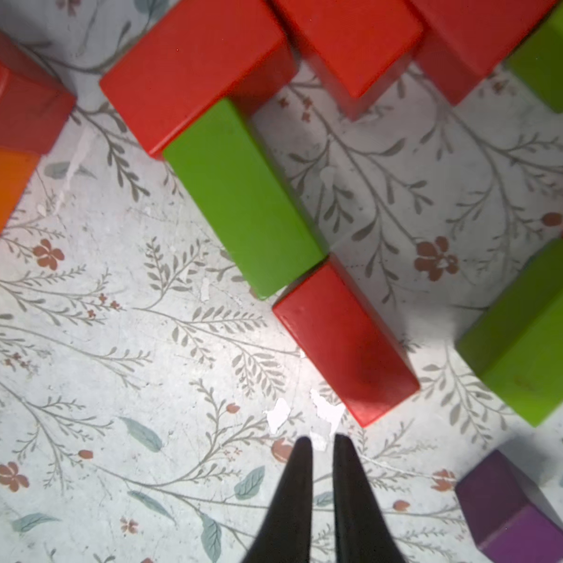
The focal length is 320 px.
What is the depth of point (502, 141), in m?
0.13
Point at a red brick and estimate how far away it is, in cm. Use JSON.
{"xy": [344, 340], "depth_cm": 11.8}
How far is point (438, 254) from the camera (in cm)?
13.8
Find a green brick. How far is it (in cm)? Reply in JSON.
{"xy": [242, 194], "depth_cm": 10.9}
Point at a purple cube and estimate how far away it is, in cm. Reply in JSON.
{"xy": [514, 511], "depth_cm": 12.7}
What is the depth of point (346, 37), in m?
0.10
